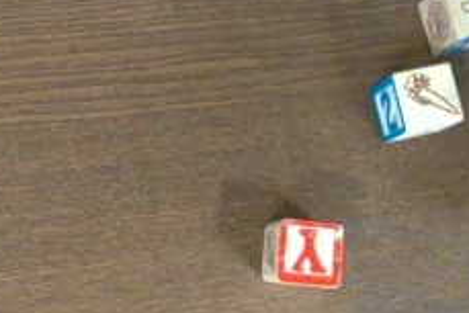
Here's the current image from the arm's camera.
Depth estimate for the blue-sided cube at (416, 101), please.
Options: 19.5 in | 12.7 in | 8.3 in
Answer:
12.7 in
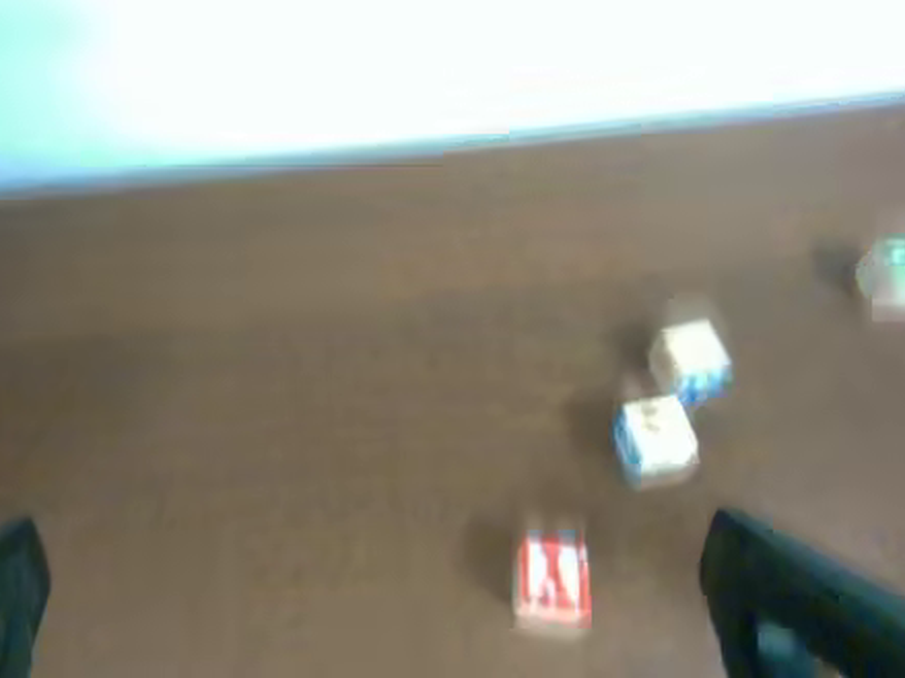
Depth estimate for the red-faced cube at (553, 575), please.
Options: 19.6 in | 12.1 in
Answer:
12.1 in
